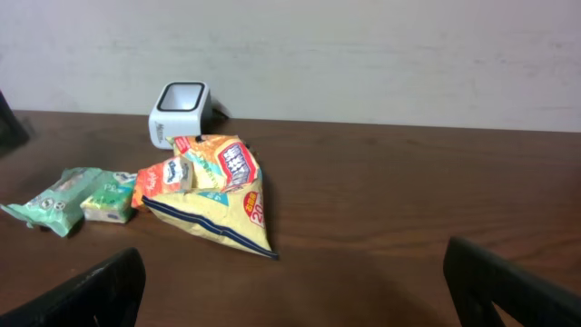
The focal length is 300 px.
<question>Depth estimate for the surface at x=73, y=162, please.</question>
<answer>47.7 cm</answer>
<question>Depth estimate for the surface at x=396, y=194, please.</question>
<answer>39.9 cm</answer>
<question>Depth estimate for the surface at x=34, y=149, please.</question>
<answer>51.4 cm</answer>
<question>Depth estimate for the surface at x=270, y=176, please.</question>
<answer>43.9 cm</answer>
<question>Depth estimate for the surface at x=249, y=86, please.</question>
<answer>58.7 cm</answer>
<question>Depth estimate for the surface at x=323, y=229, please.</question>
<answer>34.5 cm</answer>
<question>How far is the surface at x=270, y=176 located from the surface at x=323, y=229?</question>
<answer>13.0 cm</answer>
